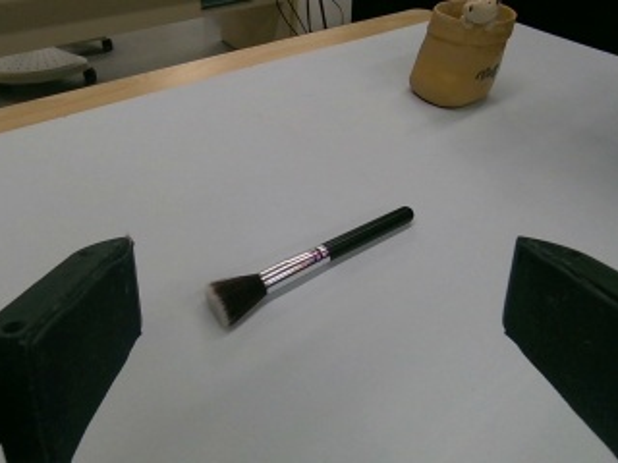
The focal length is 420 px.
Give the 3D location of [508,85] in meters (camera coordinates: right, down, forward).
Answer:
(0.212, -0.156, 0.461)

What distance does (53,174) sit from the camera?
11.96 inches

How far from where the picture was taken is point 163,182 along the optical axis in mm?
307

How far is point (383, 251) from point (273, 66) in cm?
29.3

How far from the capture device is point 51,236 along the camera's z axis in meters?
0.26

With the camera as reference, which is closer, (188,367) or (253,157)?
(188,367)

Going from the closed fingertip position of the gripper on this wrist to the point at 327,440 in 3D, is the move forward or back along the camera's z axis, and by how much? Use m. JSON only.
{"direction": "forward", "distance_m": 0.072}

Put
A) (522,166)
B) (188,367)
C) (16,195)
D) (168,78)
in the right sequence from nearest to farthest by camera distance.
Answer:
1. (188,367)
2. (16,195)
3. (522,166)
4. (168,78)

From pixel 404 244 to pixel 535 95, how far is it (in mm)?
285

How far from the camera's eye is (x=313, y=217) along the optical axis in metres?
0.29

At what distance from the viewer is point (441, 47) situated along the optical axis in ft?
1.26

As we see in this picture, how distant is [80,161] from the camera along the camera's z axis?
31.9 centimetres

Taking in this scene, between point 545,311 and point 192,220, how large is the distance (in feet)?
0.76

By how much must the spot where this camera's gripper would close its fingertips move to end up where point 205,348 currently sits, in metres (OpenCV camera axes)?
(-0.055, 0.054, 0.099)

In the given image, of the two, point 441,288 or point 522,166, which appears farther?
point 522,166

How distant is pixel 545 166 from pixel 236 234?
0.848 feet

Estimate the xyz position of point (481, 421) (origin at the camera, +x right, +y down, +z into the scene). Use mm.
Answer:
(79, 87, 198)

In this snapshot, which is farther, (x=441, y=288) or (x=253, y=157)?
(x=253, y=157)

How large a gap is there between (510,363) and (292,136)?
0.24 meters

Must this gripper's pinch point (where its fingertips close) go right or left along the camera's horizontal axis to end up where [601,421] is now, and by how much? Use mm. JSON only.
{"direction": "right", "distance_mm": 48}

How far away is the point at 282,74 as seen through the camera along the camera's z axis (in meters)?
0.45

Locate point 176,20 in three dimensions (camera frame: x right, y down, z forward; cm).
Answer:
(-45.0, -71.9, 138.0)

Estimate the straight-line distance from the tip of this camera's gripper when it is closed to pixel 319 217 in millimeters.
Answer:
178

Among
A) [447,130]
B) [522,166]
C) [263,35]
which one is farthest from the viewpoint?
[263,35]

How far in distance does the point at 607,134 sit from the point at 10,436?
0.48 metres

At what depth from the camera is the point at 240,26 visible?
1858 mm

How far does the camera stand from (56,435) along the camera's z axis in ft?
0.20
